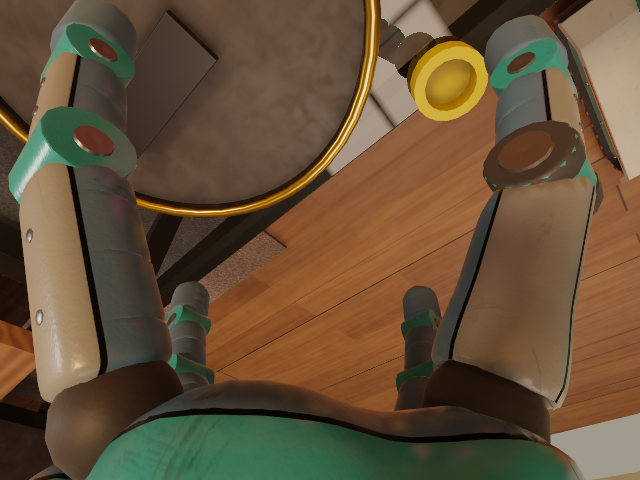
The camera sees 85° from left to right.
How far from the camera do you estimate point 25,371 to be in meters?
0.902

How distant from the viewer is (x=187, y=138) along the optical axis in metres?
0.441

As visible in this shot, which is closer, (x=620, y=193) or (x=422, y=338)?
(x=422, y=338)

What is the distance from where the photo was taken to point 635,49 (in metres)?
0.674

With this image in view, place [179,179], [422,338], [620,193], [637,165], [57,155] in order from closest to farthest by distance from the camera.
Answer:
[57,155]
[422,338]
[179,179]
[637,165]
[620,193]

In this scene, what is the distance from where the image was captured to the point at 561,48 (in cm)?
7.6

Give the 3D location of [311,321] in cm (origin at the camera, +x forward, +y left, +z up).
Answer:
(149.9, 3.6, -35.0)

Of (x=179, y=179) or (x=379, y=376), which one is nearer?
(x=179, y=179)

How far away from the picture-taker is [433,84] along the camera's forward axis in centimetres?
40.7

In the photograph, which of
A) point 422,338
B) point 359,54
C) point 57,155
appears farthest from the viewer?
point 359,54

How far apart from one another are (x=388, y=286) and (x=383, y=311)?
0.160m

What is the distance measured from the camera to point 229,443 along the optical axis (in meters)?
0.030

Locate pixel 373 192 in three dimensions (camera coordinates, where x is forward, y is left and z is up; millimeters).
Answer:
(1051, -161, 143)

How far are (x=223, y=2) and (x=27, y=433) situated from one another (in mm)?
1913

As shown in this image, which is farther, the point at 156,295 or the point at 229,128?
the point at 229,128

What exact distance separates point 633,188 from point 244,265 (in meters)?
1.246

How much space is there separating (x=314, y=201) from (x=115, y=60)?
1.002 m

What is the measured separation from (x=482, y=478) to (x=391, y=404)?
228.9cm

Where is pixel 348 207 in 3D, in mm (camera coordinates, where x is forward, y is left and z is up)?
(1089, -89, 101)

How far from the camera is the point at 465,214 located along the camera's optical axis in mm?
1110

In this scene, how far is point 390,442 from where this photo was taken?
0.118ft

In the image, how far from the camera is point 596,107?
0.828 m

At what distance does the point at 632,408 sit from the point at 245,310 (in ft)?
7.988
